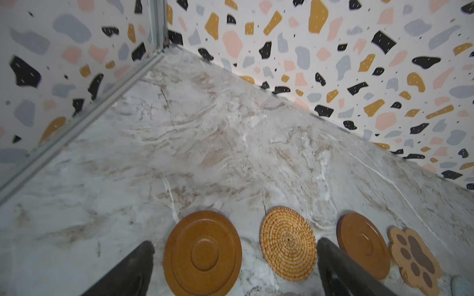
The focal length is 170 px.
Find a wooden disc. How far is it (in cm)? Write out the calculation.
Position in the image: (203, 249)
Edges: (164, 253), (241, 253)
Size in pixels = 241 − 164 = 77 px
Real size ≈ 10.9 cm
Distance = focal length × real size / size in pixels = 170 × 10.9 / 77 = 24.1 cm
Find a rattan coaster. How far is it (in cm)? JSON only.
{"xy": [287, 236], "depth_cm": 28.4}
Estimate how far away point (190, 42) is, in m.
0.478
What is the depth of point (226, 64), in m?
0.497
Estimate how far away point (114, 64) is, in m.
0.373
